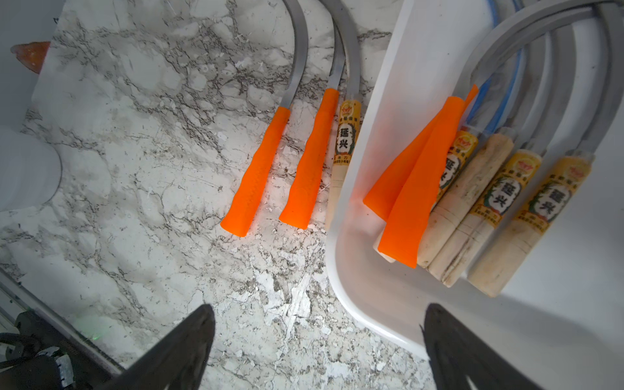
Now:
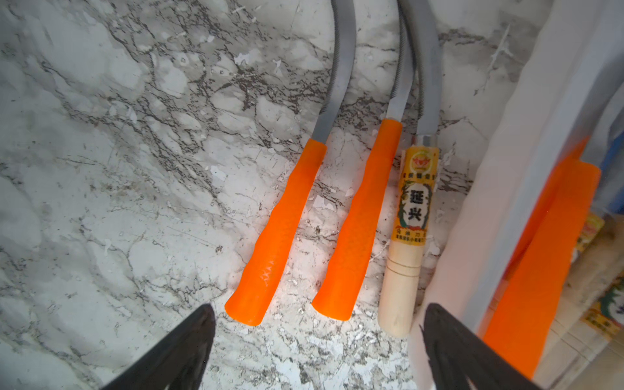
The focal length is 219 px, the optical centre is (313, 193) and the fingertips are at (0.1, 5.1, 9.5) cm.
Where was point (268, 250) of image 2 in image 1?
[249, 179]
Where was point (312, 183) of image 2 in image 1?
[282, 137]
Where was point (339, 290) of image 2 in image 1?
[295, 203]
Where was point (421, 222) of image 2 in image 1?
[348, 149]
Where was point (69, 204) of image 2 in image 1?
[129, 165]
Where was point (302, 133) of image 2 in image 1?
[275, 105]
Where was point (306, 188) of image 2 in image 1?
[277, 140]
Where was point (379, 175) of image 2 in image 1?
[323, 125]
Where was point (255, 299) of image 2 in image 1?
[240, 216]
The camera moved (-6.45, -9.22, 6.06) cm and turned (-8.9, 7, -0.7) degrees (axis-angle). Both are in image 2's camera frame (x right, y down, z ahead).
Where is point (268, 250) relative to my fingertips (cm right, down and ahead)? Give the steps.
Same point in image 1: (249, 179)
Lens distortion: small
Without the rotation = (249, 179) rotated by (8.9, -7, 0.7) degrees = (217, 142)
Shift in y = 142 - 250 = -108 px
Pixels from centre = 142 - 193 = -51 px
Depth = (focal length * move down - pixels from centre * move ahead) / shift = (219 * (-9.22) - (-51) * 6.06) / (-108) = (-2019.18 - (-309.06)) / (-108) = -1710.12 / (-108) = 15.8 cm
Right of the camera ≈ -3.2 cm
Down from the camera ≈ 3.8 cm
Offset = (right, down, depth) - fingertips = (-3.2, 3.8, 15.8) - (0.1, 5.1, 9.5) = (-3.3, -1.3, 6.3) cm
If I closed now, would that point be between the fingertips? no
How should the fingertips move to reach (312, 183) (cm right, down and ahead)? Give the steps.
Same point in image 1: (282, 137)
Lens distortion: small
Without the rotation = (282, 137) rotated by (8.9, -7, 0.7) degrees = (252, 96)
Shift in y = 96 - 183 = -87 px
Pixels from centre = 96 - 193 = -97 px
Depth = (focal length * move down - pixels from centre * move ahead) / shift = (219 * (-9.22) - (-97) * 6.06) / (-87) = (-2019.18 - (-587.82)) / (-87) = -1431.36 / (-87) = 16.5 cm
Right of the camera = (x - centre x) * depth / focal length = (312 - 313) * 16.5 / 219 = -0.1 cm
Down from the camera = (y - centre y) * depth / focal length = (183 - 193) * 16.5 / 219 = -0.8 cm
Offset = (right, down, depth) - fingertips = (-0.1, -0.8, 16.5) - (0.1, 5.1, 9.5) = (-0.2, -5.9, 7.0) cm
If I closed now, would that point be between the fingertips? no
